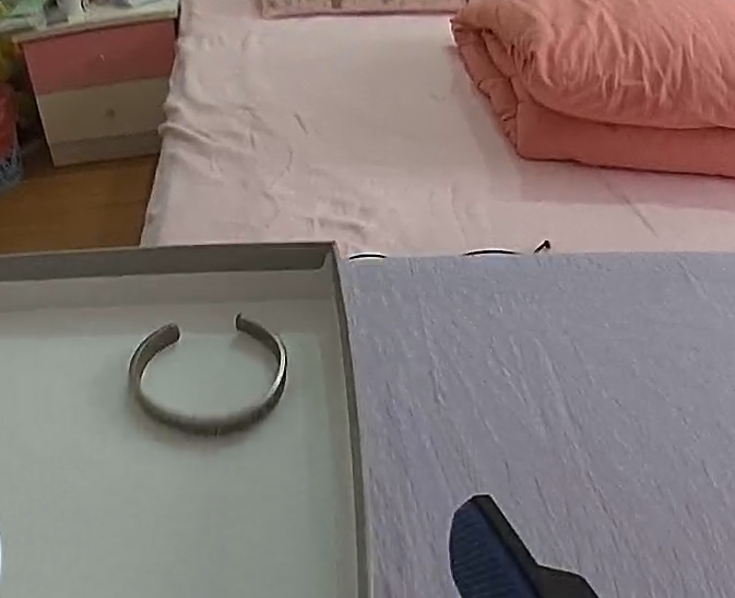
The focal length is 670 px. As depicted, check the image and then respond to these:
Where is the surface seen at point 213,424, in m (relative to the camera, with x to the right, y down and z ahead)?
(-0.060, 0.050, 0.257)

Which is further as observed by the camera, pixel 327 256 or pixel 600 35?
pixel 600 35

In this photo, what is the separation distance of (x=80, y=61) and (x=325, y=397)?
1.735m

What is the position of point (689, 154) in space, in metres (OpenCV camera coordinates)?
(0.553, -0.241, 1.031)

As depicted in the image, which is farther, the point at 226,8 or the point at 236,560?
the point at 226,8

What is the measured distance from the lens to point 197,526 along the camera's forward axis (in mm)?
228

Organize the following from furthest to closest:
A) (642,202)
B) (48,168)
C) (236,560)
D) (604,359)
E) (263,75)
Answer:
(48,168) → (263,75) → (642,202) → (604,359) → (236,560)

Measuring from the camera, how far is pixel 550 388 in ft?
0.956

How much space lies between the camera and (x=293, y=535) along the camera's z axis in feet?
0.750

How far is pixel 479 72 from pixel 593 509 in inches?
46.22

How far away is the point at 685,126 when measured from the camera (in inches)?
39.20

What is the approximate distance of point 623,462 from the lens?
0.859 ft

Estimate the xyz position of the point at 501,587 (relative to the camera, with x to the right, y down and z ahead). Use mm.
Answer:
(21, 41, 91)

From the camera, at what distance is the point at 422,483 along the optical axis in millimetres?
251

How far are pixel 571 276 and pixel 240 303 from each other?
0.176 metres

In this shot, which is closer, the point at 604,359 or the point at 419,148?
the point at 604,359

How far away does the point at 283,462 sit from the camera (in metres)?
0.252

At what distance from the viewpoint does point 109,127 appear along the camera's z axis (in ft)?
5.922

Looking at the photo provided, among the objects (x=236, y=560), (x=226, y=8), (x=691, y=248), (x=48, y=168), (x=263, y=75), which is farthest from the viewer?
(x=48, y=168)

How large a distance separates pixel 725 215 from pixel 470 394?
2.962 ft

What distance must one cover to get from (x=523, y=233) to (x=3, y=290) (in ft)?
2.415

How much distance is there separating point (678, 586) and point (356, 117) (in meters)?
1.036

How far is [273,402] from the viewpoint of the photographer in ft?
0.888
